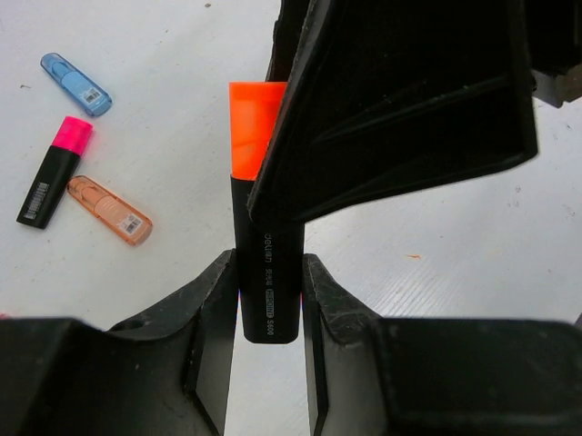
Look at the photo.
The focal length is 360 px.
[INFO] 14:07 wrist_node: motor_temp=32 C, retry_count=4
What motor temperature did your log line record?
The log line recorded a motor temperature of 32 C.
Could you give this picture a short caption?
Gripper and highlighters on white table
Please report the distance between the lens and the blue marker seen at (x=77, y=84).
The distance from the camera to the blue marker seen at (x=77, y=84) is 0.338 m.
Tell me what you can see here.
Black gripper fingers are around a black highlighter with an orange cap, and more highlighters lie on a white surface to the left.
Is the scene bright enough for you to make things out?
Yes, the scene is lit well enough to make out the objects and their colours.
Could you work out the distance between the black highlighter seen at (x=267, y=282) and the blue marker seen at (x=77, y=84)?
Straight-line distance, the black highlighter seen at (x=267, y=282) to the blue marker seen at (x=77, y=84): 0.317 m.
